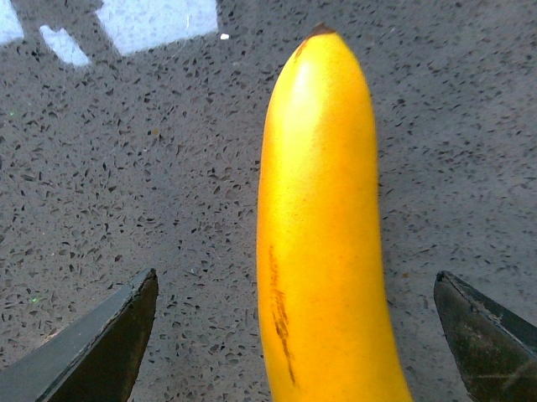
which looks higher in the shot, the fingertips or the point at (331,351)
The fingertips

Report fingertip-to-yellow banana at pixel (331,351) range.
Approximately 24 mm

